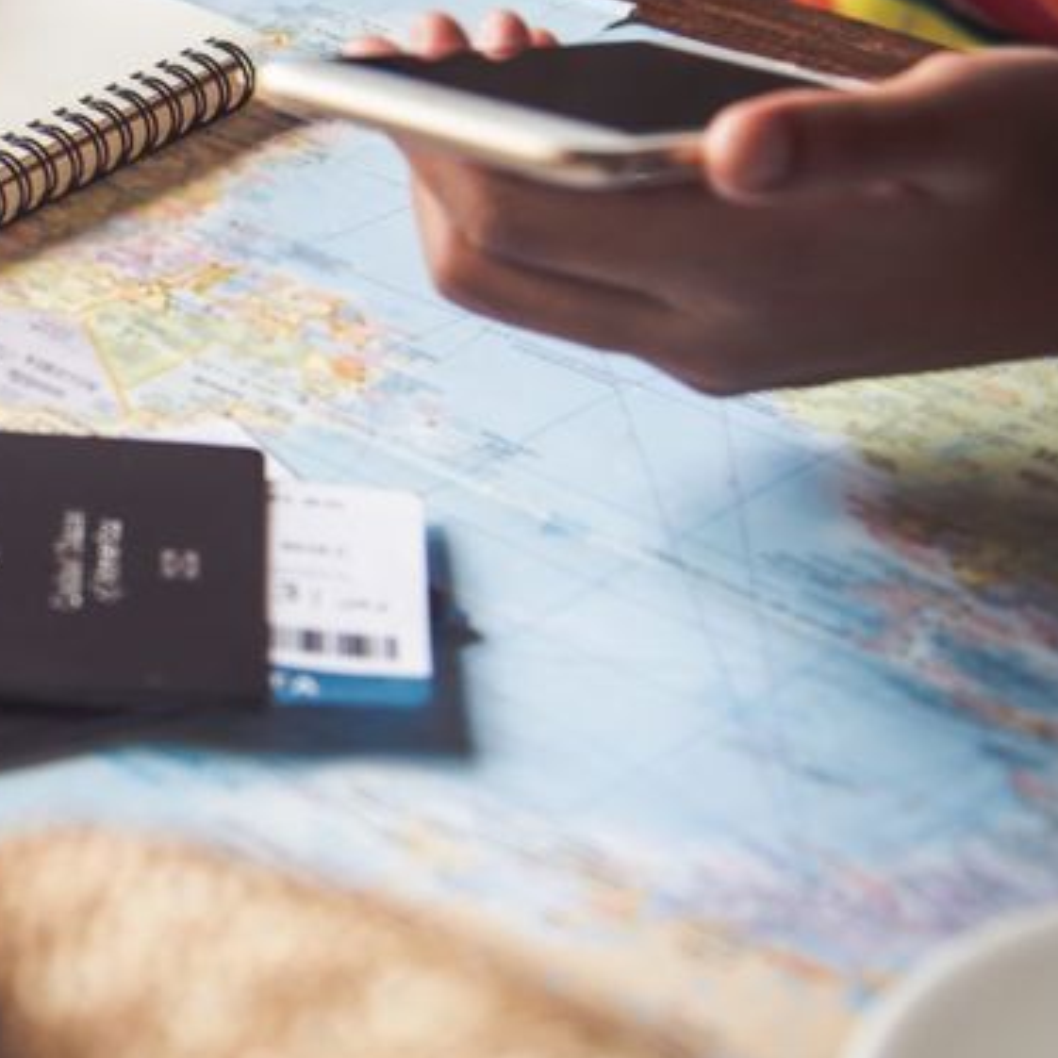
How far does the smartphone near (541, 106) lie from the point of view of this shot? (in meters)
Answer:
0.728 meters.
